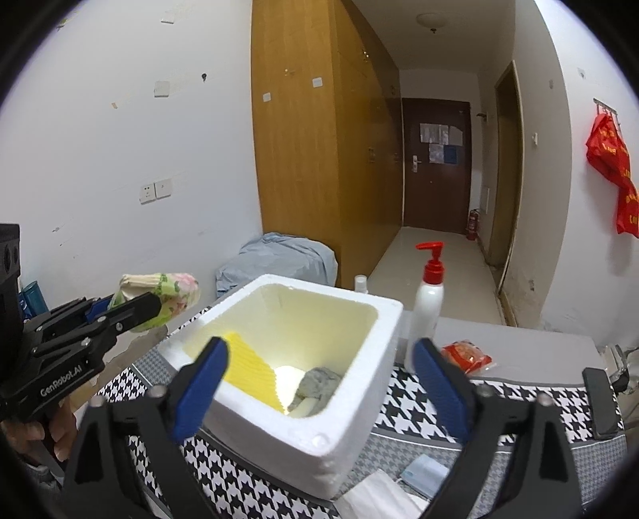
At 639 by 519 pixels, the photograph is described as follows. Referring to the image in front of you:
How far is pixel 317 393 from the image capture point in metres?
0.270

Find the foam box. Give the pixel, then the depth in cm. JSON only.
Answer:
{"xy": [352, 399], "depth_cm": 14.0}

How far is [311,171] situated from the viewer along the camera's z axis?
1.362 metres

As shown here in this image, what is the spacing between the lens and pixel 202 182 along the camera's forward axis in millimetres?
1163

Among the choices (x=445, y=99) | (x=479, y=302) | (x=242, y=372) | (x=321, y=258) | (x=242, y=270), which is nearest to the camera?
(x=242, y=372)

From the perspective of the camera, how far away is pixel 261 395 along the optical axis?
24.4cm

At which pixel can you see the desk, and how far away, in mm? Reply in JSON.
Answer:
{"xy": [419, 403], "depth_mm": 286}

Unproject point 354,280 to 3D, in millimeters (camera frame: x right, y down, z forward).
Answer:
(256, 64, 1834)

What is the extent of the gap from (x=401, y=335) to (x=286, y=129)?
1371mm

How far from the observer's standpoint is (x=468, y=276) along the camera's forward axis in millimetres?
2140

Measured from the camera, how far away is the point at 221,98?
1089 mm

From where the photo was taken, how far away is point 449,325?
426mm

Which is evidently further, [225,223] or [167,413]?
[225,223]

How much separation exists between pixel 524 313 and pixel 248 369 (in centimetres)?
166.4

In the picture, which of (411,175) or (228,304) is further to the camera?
(411,175)

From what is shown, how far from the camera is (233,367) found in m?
0.232

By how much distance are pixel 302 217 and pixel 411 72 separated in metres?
3.204

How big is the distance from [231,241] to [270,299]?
127.4cm

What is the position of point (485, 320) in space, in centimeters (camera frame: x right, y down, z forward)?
(123.9, 36.4, 151.2)
